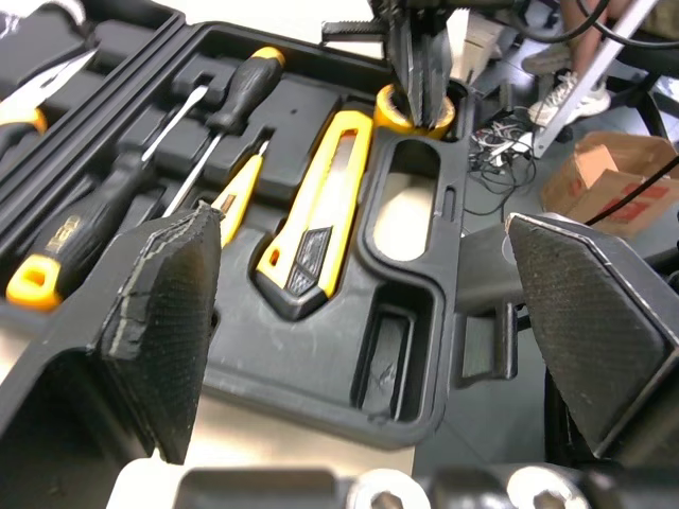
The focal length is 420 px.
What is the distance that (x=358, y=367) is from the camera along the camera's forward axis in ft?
0.55

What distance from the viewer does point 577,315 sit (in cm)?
7.4

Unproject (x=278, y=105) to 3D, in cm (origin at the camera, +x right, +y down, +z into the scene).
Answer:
(-3.6, -8.7, 24.7)

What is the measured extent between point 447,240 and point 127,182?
15.9 centimetres

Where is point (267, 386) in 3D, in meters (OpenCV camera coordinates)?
(-0.026, 0.049, 0.152)

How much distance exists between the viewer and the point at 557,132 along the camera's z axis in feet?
4.11

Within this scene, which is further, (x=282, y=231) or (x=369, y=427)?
(x=282, y=231)

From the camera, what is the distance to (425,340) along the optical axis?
0.570 ft

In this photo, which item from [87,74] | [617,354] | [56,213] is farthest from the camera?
[87,74]

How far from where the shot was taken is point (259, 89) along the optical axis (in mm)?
248

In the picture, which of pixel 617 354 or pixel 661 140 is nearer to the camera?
pixel 617 354

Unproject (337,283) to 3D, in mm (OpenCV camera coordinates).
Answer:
(-1, 14, 192)

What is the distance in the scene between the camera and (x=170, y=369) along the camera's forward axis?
6.6 centimetres

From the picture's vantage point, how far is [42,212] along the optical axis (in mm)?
187

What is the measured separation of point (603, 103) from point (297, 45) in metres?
1.24

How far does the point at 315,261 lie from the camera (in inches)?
7.51

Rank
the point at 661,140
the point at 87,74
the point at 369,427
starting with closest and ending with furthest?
the point at 369,427 < the point at 87,74 < the point at 661,140

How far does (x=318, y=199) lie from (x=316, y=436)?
11.2 cm

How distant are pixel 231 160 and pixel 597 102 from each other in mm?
1321

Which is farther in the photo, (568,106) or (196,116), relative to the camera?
(568,106)

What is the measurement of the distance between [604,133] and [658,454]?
1238mm

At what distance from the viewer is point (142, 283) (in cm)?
6.1
